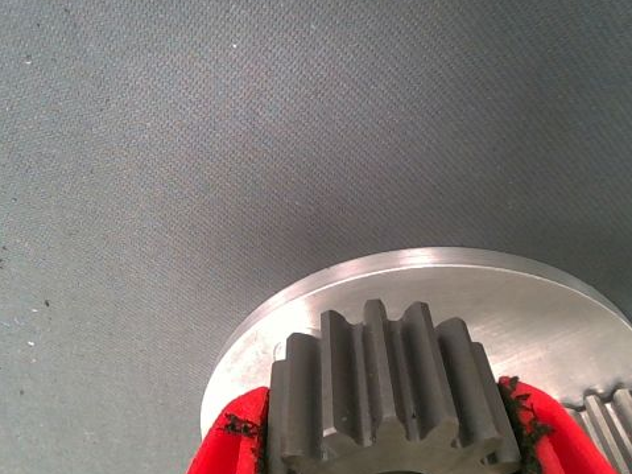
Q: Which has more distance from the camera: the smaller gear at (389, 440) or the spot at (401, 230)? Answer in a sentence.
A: Given the spot at (401, 230) and the smaller gear at (389, 440), the farther one from the lens is the spot at (401, 230).
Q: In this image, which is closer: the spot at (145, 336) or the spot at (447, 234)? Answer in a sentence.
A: The spot at (145, 336) and the spot at (447, 234) differ in depth, and the closer of them is the spot at (447, 234).
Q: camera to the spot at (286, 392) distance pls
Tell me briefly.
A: The spot at (286, 392) sits 3.2 inches from the camera.
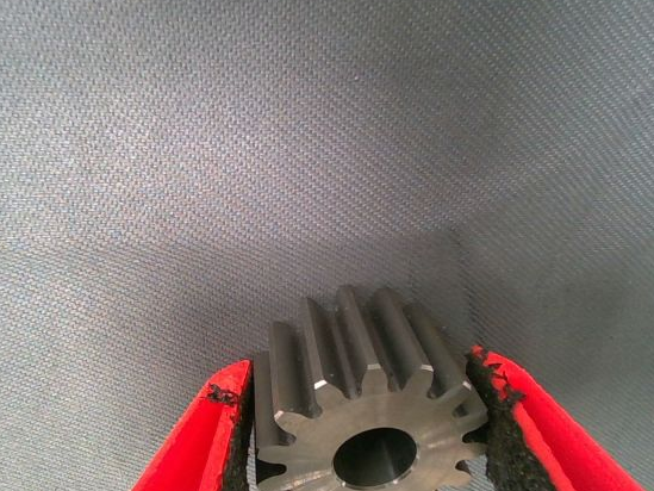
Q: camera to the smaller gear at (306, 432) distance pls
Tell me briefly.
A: The smaller gear at (306, 432) sits 2.9 inches from the camera.
